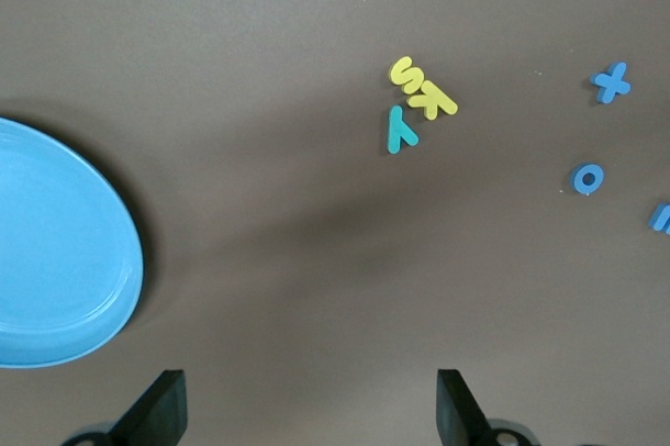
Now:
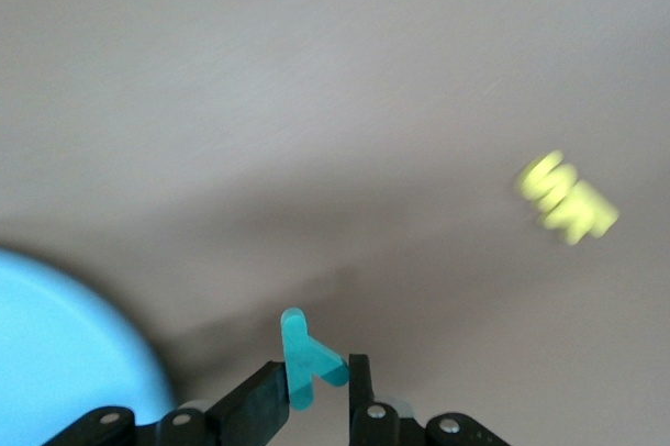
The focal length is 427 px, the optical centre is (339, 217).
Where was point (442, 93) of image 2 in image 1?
[321, 8]
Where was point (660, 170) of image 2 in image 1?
[498, 70]
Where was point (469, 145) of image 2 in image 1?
[344, 49]
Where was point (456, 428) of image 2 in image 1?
on the gripper
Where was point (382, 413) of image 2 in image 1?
on the gripper
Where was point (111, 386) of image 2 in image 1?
[100, 216]
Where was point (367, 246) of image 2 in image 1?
[270, 125]
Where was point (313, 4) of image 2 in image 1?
out of view
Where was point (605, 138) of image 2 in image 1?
[453, 44]
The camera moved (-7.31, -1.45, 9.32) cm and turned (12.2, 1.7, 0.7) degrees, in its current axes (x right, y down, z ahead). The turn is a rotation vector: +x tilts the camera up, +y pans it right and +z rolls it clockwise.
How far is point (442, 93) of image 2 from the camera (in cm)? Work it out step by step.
In image 1: (321, 8)
Lens distortion: small
Corrected for the turn = (321, 8) rotated by (-12.2, -1.7, -0.7) degrees = (308, 112)
Parallax in x = 308 - 442 = -134 px
Pixels from centre = 308 - 339 = -31 px
Depth = (focal length × move right - pixels from centre × move ahead) / parallax = (427 × (-7.31) - (-31) × 9.32) / (-134) = (-3121.37 - (-288.92)) / (-134) = -2832.45 / (-134) = 21.1 cm
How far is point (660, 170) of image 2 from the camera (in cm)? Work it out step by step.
In image 1: (498, 70)
Lens distortion: small
Corrected for the turn = (498, 70) rotated by (-12.2, -1.7, -0.7) degrees = (475, 165)
Parallax in x = 475 - 660 = -185 px
Pixels from centre = 475 - 339 = 136 px
Depth = (focal length × move right - pixels from centre × move ahead) / parallax = (427 × (-7.31) - 136 × 9.32) / (-185) = (-3121.37 - 1267.52) / (-185) = -4388.89 / (-185) = 23.7 cm
